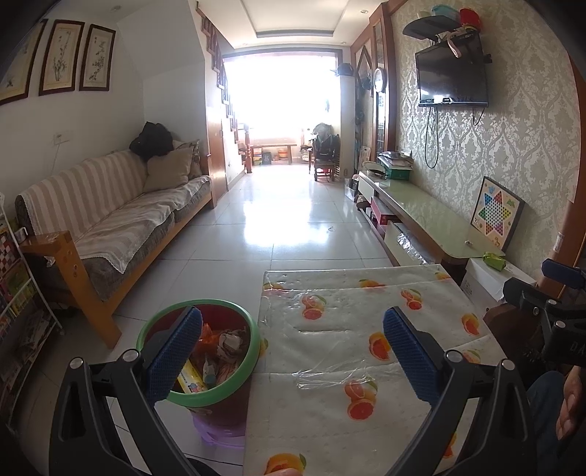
quick q: the spot at pixel 253,240 under 10 feet from the cam? Return a boolean.
True
Quick one: depth of the spot at pixel 351,249? Answer in a sentence.
The estimated depth of the spot at pixel 351,249 from the camera is 5.2 feet.
Guess how far the spot at pixel 292,255 is from the lens. Answer in a sentence.
The spot at pixel 292,255 lies at roughly 5.0 feet from the camera.
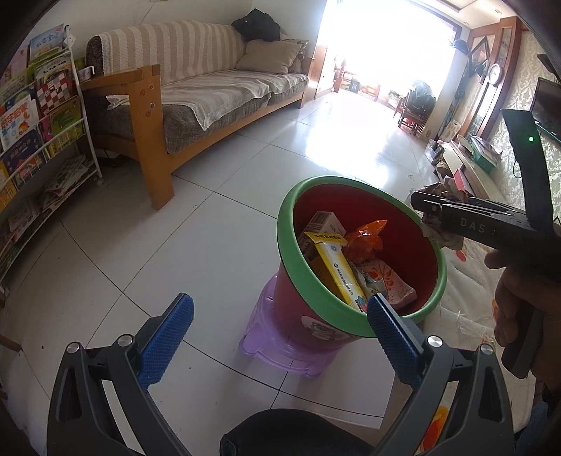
quick q: the spot at pixel 356,131 under 3 feet from the cam? Return a boolean.
False
Quick one: depth of the spot at pixel 151,87? Answer in a sentence.
The estimated depth of the spot at pixel 151,87 from the camera is 1.6 feet.
Guess how far the spot at pixel 279,82 is from the lens. Answer in a sentence.
The spot at pixel 279,82 lies at roughly 4.2 feet from the camera.
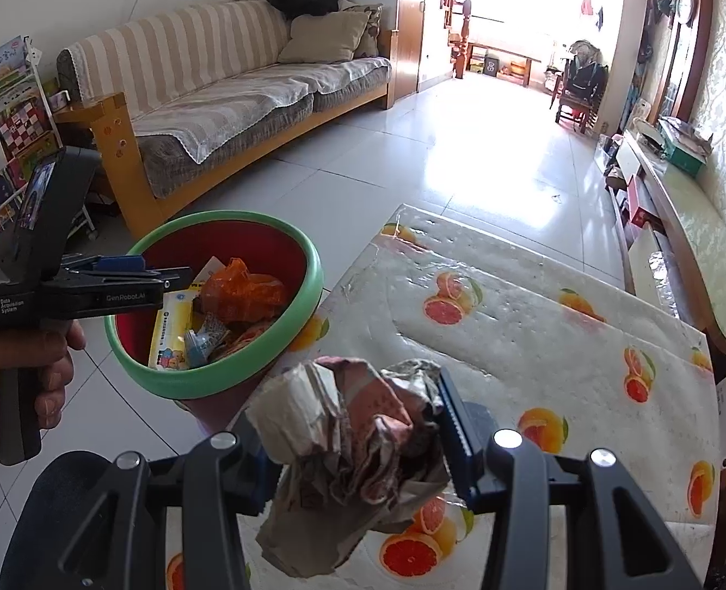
quick q: the spot at pixel 629,411 under 0.43 feet from the cam? Return a boolean.
False
Quick one: depth of the spot at pixel 342,121? Answer in a sentence.
The estimated depth of the spot at pixel 342,121 from the camera is 6.1 feet.
Guess how far the spot at pixel 397,565 is from the lens. Answer in a sentence.
The spot at pixel 397,565 lies at roughly 0.6 feet from the camera.
